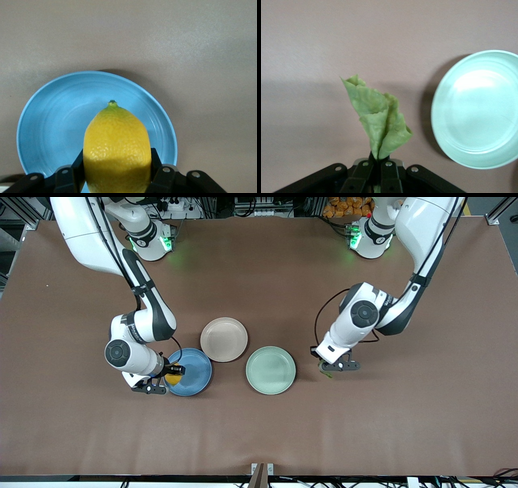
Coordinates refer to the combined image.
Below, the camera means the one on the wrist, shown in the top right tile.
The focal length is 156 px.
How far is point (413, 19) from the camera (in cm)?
24.8
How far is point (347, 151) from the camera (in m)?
0.264
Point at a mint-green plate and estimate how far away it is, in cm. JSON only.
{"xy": [449, 149], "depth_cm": 26.0}
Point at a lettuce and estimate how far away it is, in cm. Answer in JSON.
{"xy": [378, 121], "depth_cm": 12.0}
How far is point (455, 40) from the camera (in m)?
0.258
